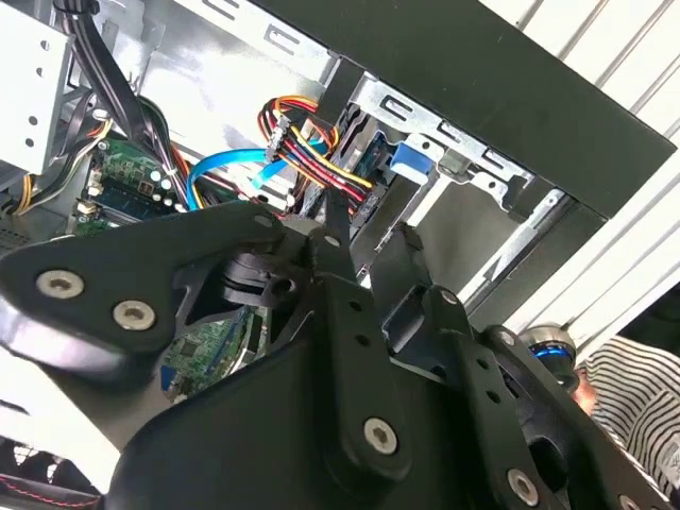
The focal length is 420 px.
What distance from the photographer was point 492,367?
9.3cm

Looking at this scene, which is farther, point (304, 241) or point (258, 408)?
point (304, 241)

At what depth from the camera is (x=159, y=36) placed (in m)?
0.240

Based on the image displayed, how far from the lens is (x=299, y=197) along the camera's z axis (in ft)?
0.909

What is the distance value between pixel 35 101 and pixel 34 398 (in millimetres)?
142

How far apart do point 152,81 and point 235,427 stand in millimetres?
316

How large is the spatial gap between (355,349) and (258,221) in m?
0.045

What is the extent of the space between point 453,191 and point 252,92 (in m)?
0.166

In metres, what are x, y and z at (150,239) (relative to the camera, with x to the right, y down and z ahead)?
(-0.037, -0.003, 0.083)

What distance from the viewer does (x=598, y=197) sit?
0.171 m

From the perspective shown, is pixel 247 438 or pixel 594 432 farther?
pixel 594 432

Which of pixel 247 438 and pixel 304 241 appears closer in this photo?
pixel 247 438

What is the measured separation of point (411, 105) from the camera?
15.5 cm

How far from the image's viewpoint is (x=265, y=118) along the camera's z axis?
0.191 meters

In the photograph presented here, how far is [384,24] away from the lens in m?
0.136

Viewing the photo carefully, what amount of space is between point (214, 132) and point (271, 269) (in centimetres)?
26.0

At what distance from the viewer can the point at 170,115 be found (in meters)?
0.323

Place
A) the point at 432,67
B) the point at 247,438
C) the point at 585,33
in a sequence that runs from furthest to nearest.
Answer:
the point at 585,33 → the point at 432,67 → the point at 247,438

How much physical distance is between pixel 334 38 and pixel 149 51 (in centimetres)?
15.7

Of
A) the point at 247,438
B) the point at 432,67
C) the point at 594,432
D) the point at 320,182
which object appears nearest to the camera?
the point at 247,438

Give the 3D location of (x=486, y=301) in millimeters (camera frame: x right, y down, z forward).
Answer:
(71, 23, 201)

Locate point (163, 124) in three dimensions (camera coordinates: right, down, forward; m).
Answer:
(-0.108, -0.079, 0.258)

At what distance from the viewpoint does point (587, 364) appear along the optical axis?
0.751m
